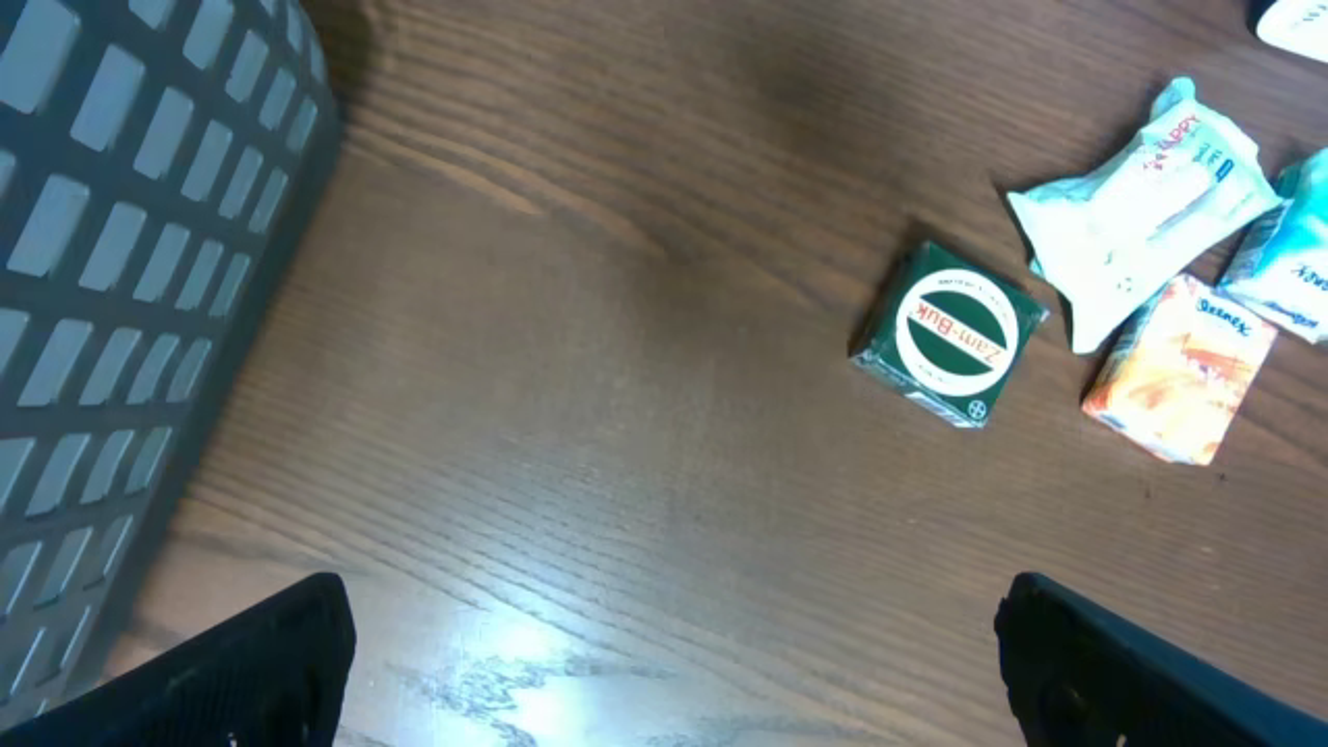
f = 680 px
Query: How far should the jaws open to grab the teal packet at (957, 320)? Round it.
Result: 0.06 metres
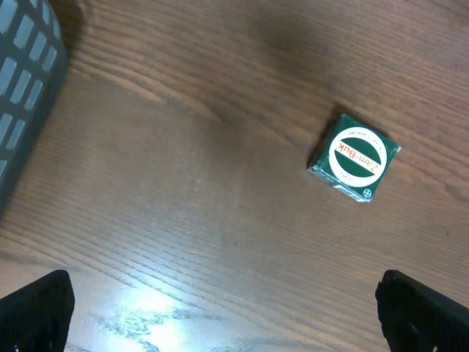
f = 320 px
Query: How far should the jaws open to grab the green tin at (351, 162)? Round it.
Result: 0.06 metres
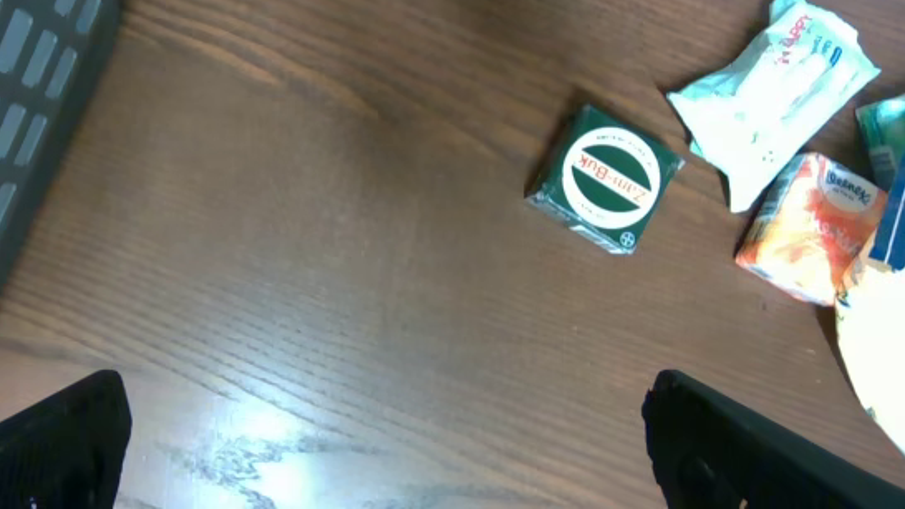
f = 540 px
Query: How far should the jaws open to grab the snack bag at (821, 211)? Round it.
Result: 0.06 metres
